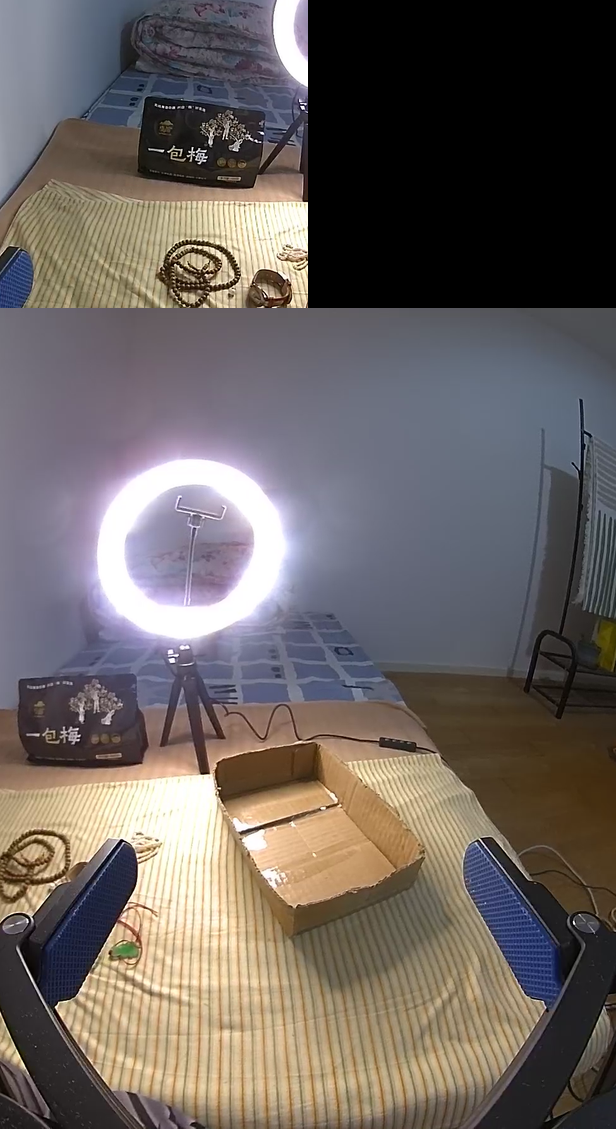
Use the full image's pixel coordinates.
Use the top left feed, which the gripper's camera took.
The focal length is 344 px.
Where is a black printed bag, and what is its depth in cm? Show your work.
Position in the image: (202, 144)
Edges: (139, 135), (262, 151)
Apparent span = √((262 − 139)² + (151 − 135)²) = 124 px
Physical span ≈ 23.8 cm
Distance from the camera = focal length × physical span ÷ apparent span = 344 × 23.8 ÷ 124 = 66.0 cm
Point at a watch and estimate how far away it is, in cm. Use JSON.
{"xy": [271, 289], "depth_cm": 43.5}
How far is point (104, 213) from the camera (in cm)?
54.7
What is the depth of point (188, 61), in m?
1.361
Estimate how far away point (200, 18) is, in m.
1.270
